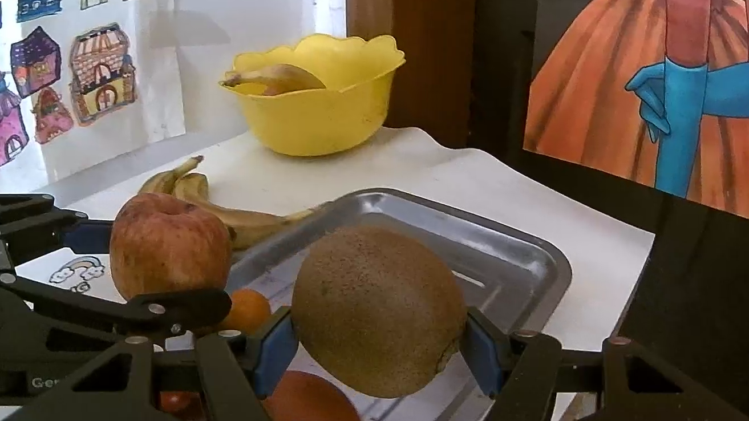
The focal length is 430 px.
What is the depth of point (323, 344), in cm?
11.9
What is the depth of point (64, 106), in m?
0.362
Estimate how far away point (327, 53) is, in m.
0.548
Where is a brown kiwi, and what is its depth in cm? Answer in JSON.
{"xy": [378, 310], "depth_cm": 11.4}
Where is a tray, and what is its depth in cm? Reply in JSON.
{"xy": [517, 253], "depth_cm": 30.4}
